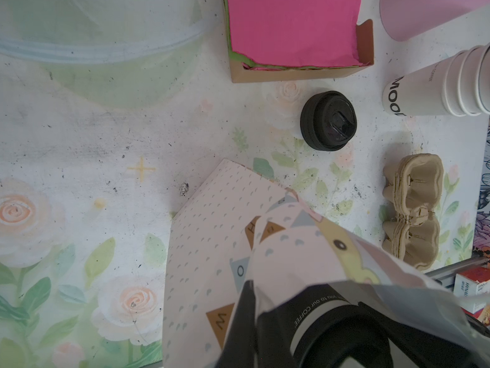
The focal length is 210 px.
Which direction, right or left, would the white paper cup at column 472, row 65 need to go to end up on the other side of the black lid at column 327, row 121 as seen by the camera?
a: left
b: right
a: left
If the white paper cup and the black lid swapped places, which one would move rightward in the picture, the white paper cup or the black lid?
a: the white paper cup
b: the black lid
b: the black lid
